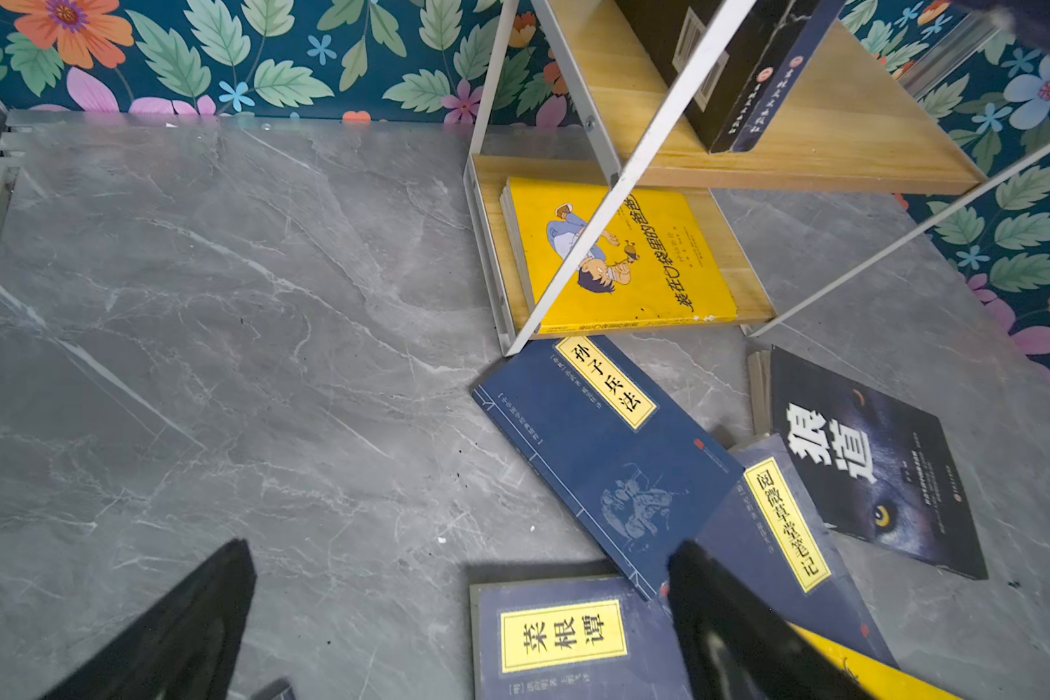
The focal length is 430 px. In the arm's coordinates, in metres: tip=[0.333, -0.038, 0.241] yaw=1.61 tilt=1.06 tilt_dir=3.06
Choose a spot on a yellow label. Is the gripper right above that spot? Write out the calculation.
Yellow label: at (565, 638)
Spot straight below the gripper: (395, 601)
Error right in the picture ≈ 0.114 m
Error up in the picture ≈ -0.019 m
Picture right, in the arm's axes = (cos(yaw), sin(yaw)) = (cos(1.61), sin(1.61)) = (-0.039, 0.999)
Picture up, in the arm's axes = (-sin(yaw), cos(yaw)) = (-0.999, -0.039)
Move = error right · picture right + error up · picture up = 0.114 · (-0.039, 0.999) + (-0.019) · (-0.999, -0.039) = (0.015, 0.115) m
Goal = tip + move = (0.333, -0.038) + (0.015, 0.115) = (0.348, 0.077) m
Length of the move = √(0.015² + 0.115²) = 0.116 m
Lined up (within 0.02 m)? 0.116 ≥ 0.02, so no
